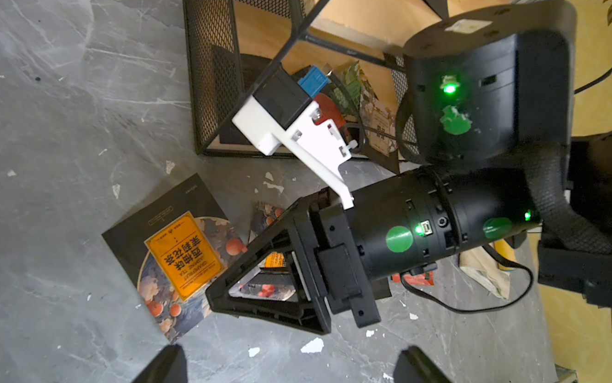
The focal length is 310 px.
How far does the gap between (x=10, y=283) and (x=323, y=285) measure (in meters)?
0.19

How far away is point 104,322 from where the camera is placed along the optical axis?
0.667ft

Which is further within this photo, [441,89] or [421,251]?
[421,251]

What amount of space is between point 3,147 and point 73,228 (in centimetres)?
6.5

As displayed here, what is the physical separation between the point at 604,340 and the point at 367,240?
0.73m

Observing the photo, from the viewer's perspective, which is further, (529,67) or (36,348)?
(36,348)

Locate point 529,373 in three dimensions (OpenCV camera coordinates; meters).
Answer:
(0.370, 0.283, 0.541)

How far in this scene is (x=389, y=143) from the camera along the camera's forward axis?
1.332 feet

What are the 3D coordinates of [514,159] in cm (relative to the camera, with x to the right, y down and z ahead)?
(8.9, -1.3, 13.8)

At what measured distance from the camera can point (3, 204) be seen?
18.4 centimetres

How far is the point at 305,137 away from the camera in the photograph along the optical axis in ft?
0.56

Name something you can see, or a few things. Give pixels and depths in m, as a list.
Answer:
- orange-labelled sachet [176,264]: 0.234 m

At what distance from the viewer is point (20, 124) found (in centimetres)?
19.7

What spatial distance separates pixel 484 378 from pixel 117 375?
47.7 centimetres

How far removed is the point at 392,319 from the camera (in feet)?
1.22

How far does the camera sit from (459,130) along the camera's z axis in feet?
0.46

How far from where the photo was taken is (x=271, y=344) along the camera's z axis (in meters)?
0.27

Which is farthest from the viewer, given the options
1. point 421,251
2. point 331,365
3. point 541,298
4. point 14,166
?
point 541,298
